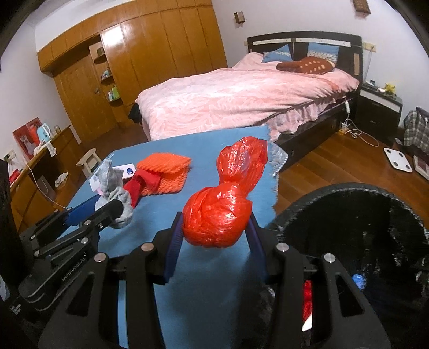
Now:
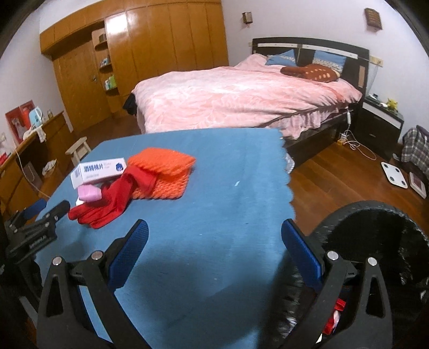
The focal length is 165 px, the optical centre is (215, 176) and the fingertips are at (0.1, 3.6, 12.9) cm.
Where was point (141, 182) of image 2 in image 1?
[149, 181]
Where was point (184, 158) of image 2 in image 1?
[182, 159]
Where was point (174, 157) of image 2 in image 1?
[174, 159]
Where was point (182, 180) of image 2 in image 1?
[181, 177]
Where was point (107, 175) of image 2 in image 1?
[120, 179]
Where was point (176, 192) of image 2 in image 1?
[176, 187]
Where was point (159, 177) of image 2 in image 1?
[163, 176]
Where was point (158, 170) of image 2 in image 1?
[161, 170]
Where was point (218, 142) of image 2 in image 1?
[214, 143]
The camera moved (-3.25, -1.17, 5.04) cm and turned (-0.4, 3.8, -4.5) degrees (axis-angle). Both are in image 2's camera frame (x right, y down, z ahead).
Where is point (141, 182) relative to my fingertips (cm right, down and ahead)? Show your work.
Same point in image 1: (149, 181)
Lens distortion: small
With the camera's turn undone = (149, 181) rotated by (0.4, -3.8, 4.5) degrees = (136, 174)
Parallax in y = 174 - 182 = -8 px, too small to triangulate
Depth ~ 23.0 cm
Right of the camera ~ -11.0 cm
Down from the camera ~ 0.9 cm
Offset = (right, down, depth) - fingertips = (-11.0, 0.9, 23.0) - (0.1, 3.6, 12.9) = (-11.1, -2.7, 10.1) cm
If I closed now, would that point be between the fingertips? no
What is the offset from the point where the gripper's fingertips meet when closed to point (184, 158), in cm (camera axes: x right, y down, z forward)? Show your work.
Same point in image 1: (182, 159)
Lens distortion: small
With the camera's turn undone = (182, 159) rotated by (0.4, -3.8, 4.5) degrees = (172, 155)
Parallax in x = 172 - 184 = -12 px
Pixels from centre = 172 - 215 = -43 px
Depth = (focal length * move right - pixels from centre * move ahead) / parallax = (165 * (-3.25) - (-43) * 5.04) / (-12) = (-536.25 - (-216.72)) / (-12) = -319.53 / (-12) = 26.6 cm
Right of the camera = (x - centre x) * depth / focal length = (184 - 215) * 26.6 / 165 = -5.0 cm
Down from the camera = (y - centre y) * depth / focal length = (158 - 176) * 26.6 / 165 = -2.9 cm
Offset = (right, down, depth) - fingertips = (-5.0, -2.9, 26.6) - (0.1, 3.6, 12.9) = (-5.1, -6.5, 13.7) cm
If I closed now, would that point be between the fingertips? no
